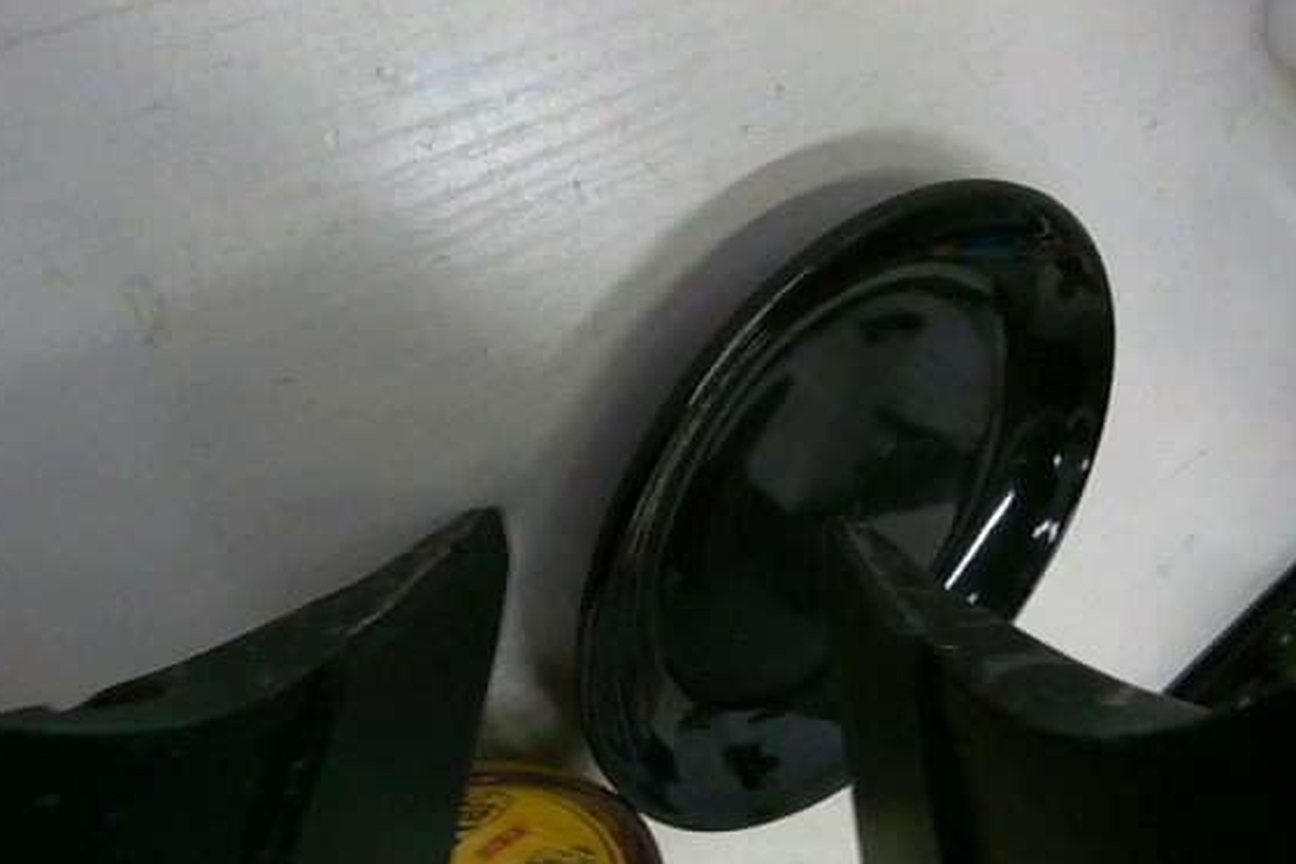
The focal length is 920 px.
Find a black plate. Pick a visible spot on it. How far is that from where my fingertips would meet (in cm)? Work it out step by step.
Where the fingertips would meet: at (660, 534), depth ≈ 14.9 cm
Black plate: at (913, 377), depth ≈ 19.2 cm
Forward = object depth - fingertip depth = 19.2 - 14.9 = 4.3 cm
Right of the fingertips ≈ 5.2 cm
Down from the fingertips ≈ -2.8 cm
Distance = √(forward² + right² + down²) = √(4.3² + 5.2² + (-2.8)²) = 7.3 cm
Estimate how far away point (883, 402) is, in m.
0.19
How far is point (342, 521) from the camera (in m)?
0.13
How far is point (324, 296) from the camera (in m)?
0.12
